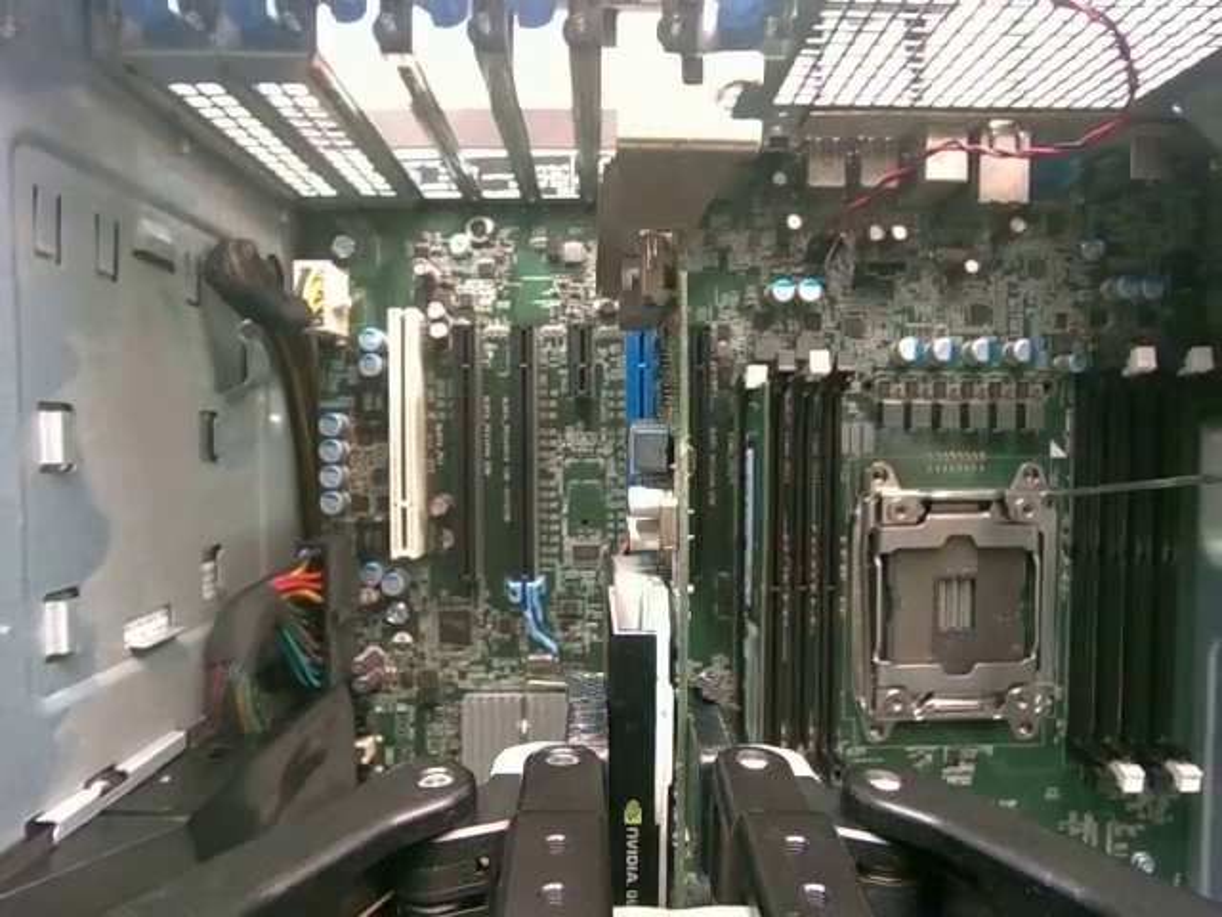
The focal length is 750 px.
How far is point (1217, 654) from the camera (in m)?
0.268
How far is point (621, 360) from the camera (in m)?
0.270
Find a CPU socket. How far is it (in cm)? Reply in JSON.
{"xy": [951, 583], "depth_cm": 27.2}
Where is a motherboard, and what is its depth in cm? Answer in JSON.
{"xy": [919, 383], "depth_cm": 27.1}
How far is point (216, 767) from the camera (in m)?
0.183
